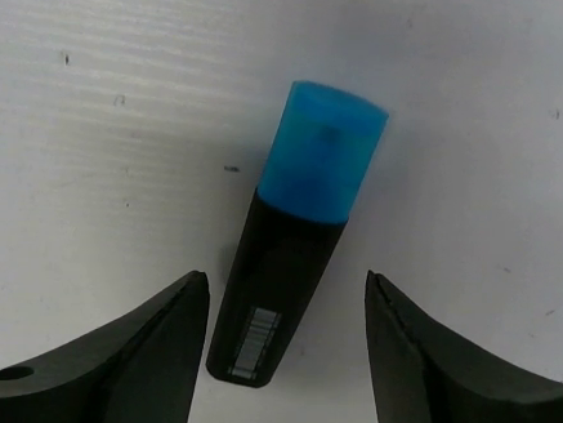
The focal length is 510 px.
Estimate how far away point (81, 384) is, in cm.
6.8
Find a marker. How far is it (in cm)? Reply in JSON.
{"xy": [330, 129], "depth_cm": 12.6}
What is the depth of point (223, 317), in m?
0.16
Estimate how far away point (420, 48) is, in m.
0.13
